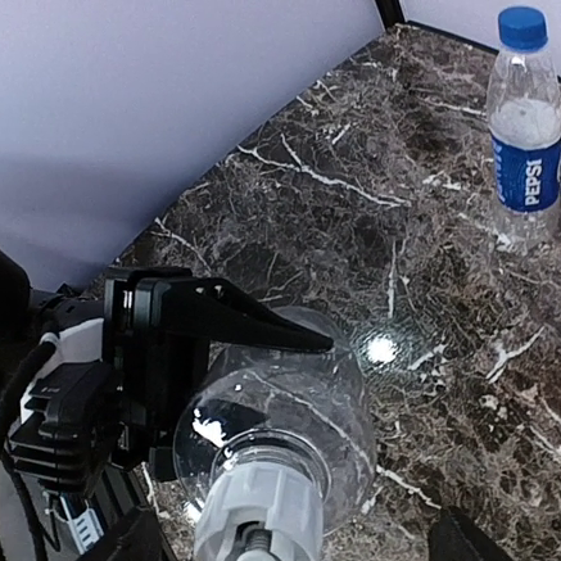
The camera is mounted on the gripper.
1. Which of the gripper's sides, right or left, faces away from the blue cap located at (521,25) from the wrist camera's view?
left
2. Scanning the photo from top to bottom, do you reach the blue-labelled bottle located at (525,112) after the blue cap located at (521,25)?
yes
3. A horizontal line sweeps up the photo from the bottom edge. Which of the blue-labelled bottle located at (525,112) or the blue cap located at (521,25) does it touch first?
the blue-labelled bottle
